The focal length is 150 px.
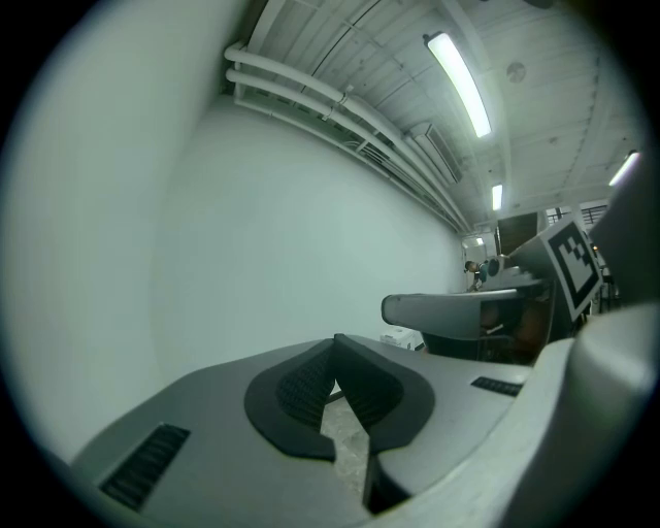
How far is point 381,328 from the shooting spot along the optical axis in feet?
4.76

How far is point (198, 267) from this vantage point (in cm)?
73.1

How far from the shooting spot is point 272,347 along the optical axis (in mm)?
903

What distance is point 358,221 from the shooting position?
57.30 inches

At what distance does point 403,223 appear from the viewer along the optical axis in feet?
6.34

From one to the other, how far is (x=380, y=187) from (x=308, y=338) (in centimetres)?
179.9

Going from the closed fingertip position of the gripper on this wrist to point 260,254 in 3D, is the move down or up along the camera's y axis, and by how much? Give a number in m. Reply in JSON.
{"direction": "up", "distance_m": 0.106}

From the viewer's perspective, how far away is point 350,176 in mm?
1479

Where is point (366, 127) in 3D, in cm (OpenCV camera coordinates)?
(35.8, -134.9, 124.4)

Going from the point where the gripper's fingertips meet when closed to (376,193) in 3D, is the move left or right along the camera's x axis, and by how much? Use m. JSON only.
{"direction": "right", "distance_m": 0.533}

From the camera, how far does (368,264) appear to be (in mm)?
1453

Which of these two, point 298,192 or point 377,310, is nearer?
point 298,192

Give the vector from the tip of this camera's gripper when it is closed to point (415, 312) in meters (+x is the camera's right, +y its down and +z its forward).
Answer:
(0.059, -0.013, 0.002)

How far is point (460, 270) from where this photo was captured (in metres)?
3.42

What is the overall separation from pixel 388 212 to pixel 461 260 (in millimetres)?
3550

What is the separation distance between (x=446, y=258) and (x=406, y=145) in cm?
245.2

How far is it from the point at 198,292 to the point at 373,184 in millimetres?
1922

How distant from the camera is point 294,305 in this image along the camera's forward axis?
102.1 cm

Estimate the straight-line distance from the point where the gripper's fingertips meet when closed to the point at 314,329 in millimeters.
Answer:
1063

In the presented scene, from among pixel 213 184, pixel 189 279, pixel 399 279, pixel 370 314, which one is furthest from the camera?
pixel 399 279

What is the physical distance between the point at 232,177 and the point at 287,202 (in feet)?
1.38

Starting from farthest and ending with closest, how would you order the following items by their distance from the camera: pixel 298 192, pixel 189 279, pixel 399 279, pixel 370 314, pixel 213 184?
pixel 399 279 → pixel 370 314 → pixel 298 192 → pixel 213 184 → pixel 189 279

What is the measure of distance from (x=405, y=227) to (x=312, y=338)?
5.802 feet

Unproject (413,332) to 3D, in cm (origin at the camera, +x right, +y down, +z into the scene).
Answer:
(65.8, 56.2, 109.9)

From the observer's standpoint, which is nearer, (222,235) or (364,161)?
(222,235)

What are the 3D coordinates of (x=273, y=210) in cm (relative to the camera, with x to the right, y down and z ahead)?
(-39.4, -35.9, 101.6)

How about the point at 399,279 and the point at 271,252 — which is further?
the point at 399,279
